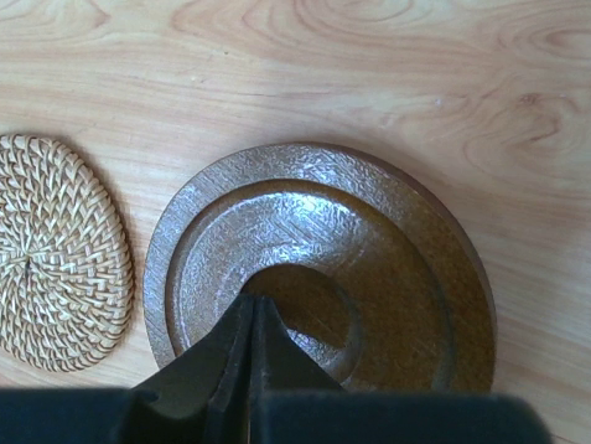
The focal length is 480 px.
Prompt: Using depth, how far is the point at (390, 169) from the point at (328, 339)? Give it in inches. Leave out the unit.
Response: 2.0

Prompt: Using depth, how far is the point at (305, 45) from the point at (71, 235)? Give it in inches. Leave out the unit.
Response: 4.3

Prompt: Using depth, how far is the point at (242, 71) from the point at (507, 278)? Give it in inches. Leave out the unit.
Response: 3.6

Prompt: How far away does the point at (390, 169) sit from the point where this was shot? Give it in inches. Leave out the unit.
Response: 4.9

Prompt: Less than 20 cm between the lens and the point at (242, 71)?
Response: yes

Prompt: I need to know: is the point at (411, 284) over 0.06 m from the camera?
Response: yes

